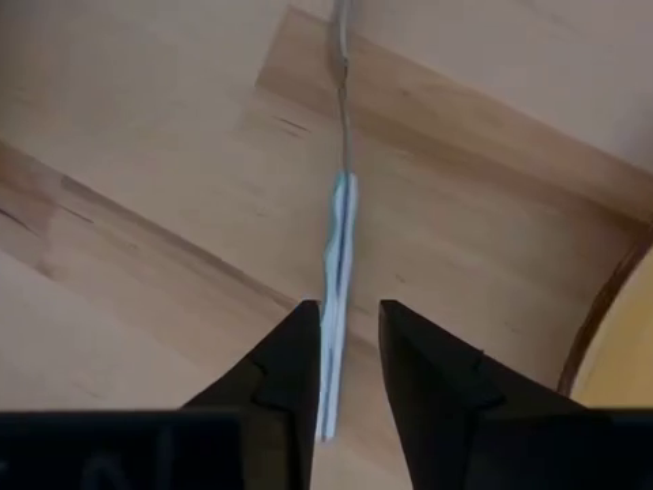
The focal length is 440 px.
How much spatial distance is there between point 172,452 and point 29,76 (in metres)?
0.193

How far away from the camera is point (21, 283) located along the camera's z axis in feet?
0.638

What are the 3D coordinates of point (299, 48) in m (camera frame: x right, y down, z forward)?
(-0.009, -0.067, 0.151)

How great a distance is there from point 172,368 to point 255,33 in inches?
5.47

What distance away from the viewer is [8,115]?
0.580 ft

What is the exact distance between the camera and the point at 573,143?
141 mm

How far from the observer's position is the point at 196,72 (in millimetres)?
159

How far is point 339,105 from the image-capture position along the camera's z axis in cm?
15.2

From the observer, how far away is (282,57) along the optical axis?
0.152 m

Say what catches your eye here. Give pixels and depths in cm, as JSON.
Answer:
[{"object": "thin silver utensil", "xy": [338, 259], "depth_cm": 16.3}]

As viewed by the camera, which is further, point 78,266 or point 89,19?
point 78,266

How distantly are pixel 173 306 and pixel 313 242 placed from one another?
0.067 m

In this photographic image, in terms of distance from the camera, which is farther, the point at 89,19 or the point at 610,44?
the point at 89,19

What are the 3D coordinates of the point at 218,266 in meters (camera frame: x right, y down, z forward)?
(-0.043, 0.008, 0.173)

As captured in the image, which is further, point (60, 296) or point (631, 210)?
point (60, 296)

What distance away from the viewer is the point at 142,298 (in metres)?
0.184

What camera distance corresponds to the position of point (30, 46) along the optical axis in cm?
16.9

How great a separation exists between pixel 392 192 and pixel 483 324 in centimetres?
5.7
